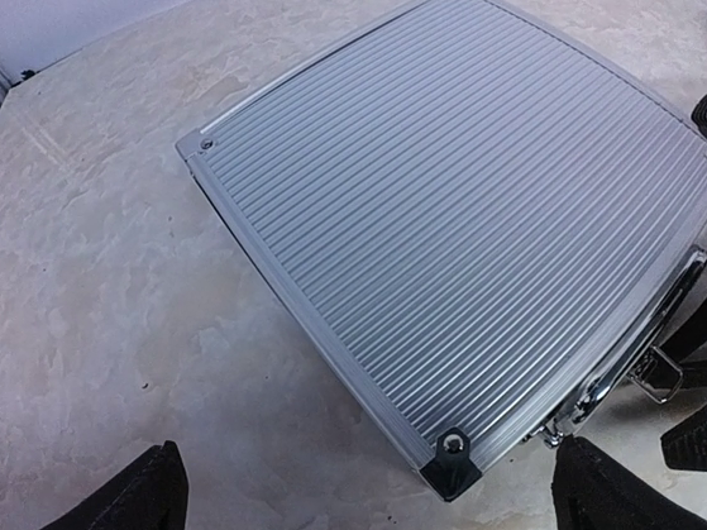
Input: What distance is the surface at [304, 358] from the camera at? I need it in cm.
Output: The camera is 21.8 cm from the surface at [304, 358].
Input: Estimate the camera's range to the surface at [361, 180]. I need it in cm.
Output: I'd estimate 18.2 cm.
Input: What's the depth to the surface at [19, 440]? I need it in cm.
Output: Around 22.1 cm.
Input: Which of the surface at [58, 27] and the surface at [141, 127] is the camera farther from?
Output: I'd go with the surface at [58, 27].
Input: 40 cm — is the surface at [393, 292] closer than that to the camera? (Y/N)
Output: Y.
Input: Estimate, in the real 3D scene, the distance from the surface at [393, 292] to the surface at [141, 127]. I need it in cm.
Output: Somewhere around 28.0 cm.
Input: Need depth of the surface at [548, 34] from the camera. I need it in cm.
Output: I'd estimate 20.6 cm.
Input: Measure how far the surface at [19, 440] and the surface at [58, 27] are from each other. I need it in cm.
Output: 48.6 cm
